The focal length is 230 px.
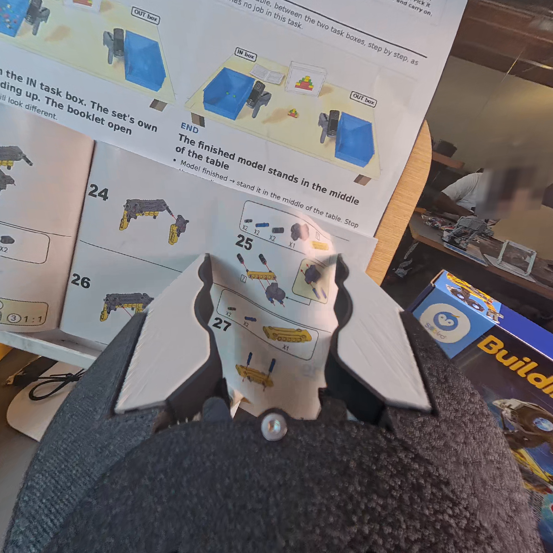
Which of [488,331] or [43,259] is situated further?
[488,331]

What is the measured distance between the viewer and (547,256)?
7.214ft

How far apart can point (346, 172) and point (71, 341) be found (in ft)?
0.698

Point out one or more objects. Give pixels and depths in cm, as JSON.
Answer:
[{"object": "blue set box", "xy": [478, 344], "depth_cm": 23.7}]

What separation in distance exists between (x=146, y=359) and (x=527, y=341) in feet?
1.022

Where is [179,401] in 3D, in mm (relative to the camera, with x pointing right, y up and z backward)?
(-26, -34, -62)

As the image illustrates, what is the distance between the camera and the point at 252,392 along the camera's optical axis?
0.515 ft

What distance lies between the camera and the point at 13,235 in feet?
0.467

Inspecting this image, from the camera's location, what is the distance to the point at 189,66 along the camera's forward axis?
0.439 ft

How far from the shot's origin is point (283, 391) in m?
0.157

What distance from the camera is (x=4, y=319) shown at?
152 millimetres

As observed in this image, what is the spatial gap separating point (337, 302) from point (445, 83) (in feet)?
13.187

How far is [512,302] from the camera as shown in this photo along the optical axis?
1.130 m

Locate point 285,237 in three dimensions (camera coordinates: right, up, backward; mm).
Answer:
(5, 24, -145)

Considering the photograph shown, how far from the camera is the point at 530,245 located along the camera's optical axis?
2.196 metres

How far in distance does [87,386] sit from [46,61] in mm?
190

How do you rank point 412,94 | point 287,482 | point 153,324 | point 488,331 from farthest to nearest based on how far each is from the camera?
point 488,331 → point 412,94 → point 153,324 → point 287,482

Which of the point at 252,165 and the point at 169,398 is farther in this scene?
the point at 252,165
